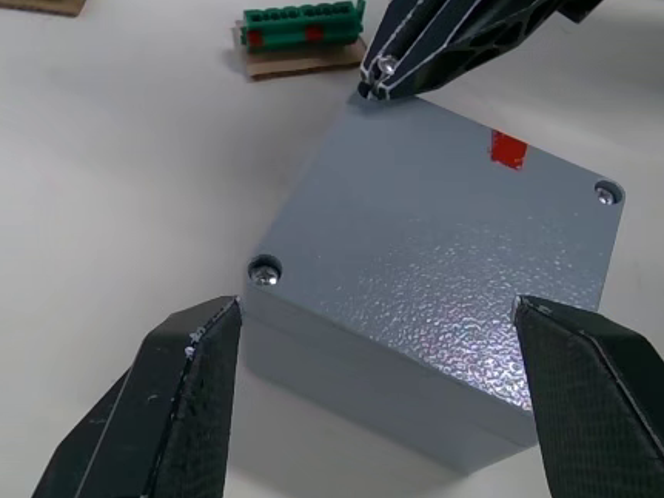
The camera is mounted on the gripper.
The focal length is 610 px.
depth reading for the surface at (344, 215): 0.147 m
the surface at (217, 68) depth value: 0.245 m
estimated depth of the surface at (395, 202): 0.150 m
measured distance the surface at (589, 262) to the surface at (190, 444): 0.117 m
